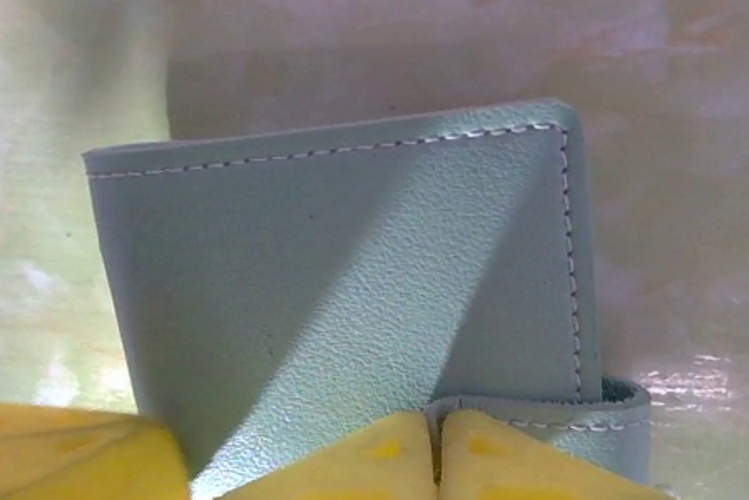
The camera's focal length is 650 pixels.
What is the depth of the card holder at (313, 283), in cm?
9.8
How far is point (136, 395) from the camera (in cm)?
10.2
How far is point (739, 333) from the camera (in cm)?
10.3
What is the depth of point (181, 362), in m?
0.098
